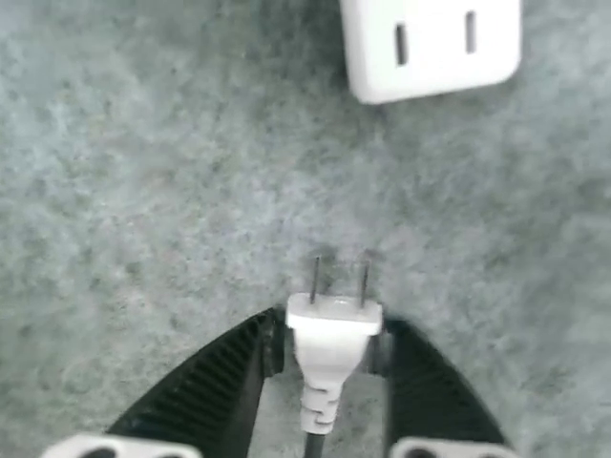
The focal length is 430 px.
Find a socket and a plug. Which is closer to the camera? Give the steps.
Socket: pixel (431, 48), depth ≈ 7.3 cm
Plug: pixel (332, 351), depth ≈ 11.0 cm
Depths: 7.3 < 11.0
Answer: socket
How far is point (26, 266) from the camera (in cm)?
12.2
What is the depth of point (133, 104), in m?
0.100
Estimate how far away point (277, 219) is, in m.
0.111
